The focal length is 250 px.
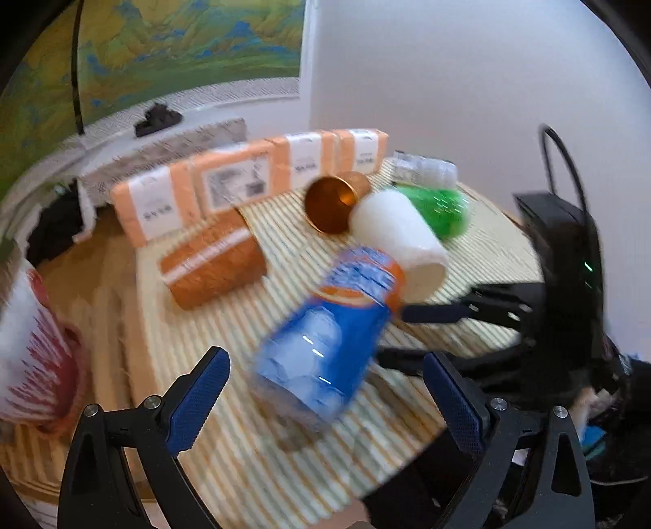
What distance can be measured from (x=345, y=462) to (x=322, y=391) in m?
0.074

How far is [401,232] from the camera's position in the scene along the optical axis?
0.653ft

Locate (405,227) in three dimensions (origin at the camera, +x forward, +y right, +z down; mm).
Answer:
(202, 67, -42)

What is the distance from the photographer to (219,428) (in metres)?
0.141

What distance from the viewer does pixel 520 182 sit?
2.271 ft

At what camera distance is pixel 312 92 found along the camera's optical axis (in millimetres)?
1455

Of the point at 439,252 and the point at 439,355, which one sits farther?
the point at 439,252

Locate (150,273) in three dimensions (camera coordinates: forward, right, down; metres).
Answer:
(0.235, -0.202, -0.005)

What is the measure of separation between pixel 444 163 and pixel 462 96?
2.611 feet

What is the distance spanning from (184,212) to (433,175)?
34.6 cm

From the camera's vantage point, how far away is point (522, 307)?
14.3cm

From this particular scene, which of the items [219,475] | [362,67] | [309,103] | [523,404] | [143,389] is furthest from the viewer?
[309,103]

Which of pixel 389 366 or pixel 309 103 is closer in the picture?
pixel 389 366

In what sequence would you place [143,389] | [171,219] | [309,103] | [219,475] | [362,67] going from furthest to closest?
[309,103] > [362,67] > [171,219] > [143,389] > [219,475]

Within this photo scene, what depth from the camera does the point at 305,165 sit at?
357 millimetres

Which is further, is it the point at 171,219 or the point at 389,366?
the point at 171,219

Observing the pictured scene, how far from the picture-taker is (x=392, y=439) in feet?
0.479

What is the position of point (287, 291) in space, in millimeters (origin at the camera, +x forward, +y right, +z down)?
(235, -38, 13)

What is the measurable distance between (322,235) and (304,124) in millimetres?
1757

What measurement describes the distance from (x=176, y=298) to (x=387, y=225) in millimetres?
188

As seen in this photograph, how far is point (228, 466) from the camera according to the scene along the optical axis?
12.2 cm

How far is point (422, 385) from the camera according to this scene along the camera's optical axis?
176mm

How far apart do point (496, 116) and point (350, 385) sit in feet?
3.487
